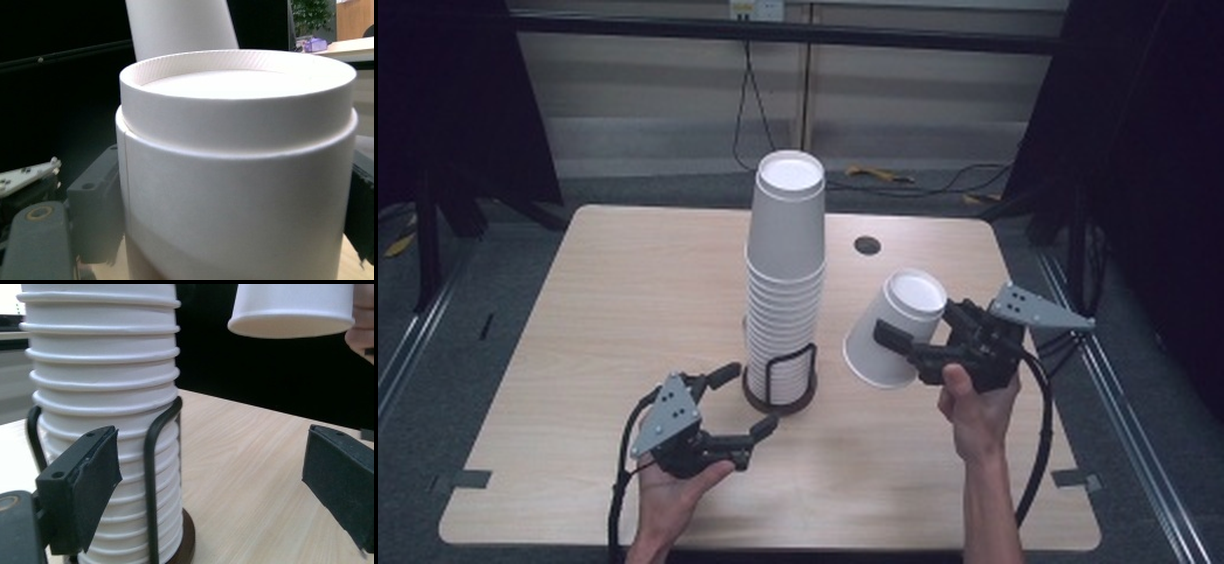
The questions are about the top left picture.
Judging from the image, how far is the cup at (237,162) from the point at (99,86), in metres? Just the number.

1.34

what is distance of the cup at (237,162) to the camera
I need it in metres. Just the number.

0.05

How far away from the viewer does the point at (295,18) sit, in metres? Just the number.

4.00

